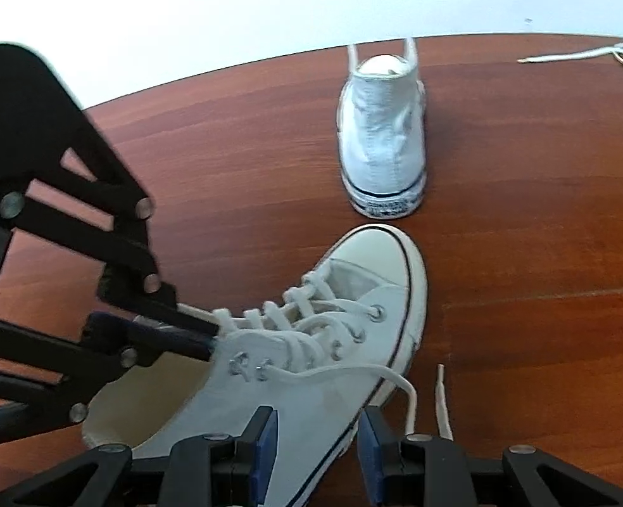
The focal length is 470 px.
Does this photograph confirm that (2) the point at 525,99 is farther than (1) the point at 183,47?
No

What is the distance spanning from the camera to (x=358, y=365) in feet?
0.861

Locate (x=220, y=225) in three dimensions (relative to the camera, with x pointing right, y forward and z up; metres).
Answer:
(-0.086, 0.447, 0.028)

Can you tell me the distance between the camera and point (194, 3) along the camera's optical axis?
0.628m

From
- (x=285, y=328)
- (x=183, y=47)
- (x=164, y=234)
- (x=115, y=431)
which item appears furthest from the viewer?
(x=183, y=47)

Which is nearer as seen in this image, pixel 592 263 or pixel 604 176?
pixel 592 263

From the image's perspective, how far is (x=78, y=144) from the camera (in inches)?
5.35

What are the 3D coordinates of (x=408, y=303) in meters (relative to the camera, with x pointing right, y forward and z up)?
(0.063, 0.305, -0.032)

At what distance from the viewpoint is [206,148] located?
549 mm

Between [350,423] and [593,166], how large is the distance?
34.6 cm

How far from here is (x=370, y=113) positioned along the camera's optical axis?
1.129 feet

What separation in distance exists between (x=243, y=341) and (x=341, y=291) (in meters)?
0.120

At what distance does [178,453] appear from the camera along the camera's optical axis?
8.8cm

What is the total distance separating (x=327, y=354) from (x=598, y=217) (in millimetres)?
279

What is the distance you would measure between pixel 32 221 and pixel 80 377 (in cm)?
5.6

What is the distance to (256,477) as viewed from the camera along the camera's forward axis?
9.7 cm

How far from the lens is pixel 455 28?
635 millimetres
